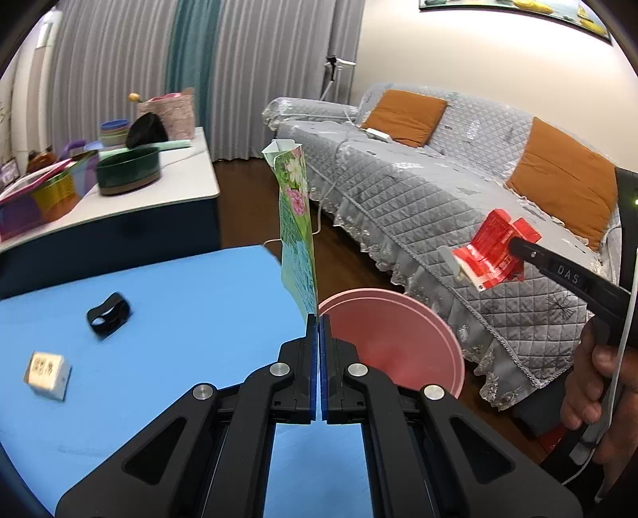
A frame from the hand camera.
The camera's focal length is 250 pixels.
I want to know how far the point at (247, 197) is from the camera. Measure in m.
Estimated at 1.346 m.

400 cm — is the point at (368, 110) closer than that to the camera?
yep

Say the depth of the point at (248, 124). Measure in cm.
Close to 183.4 cm.

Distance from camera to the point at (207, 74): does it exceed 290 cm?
nope

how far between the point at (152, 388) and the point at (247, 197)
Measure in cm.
roughly 128.4 cm

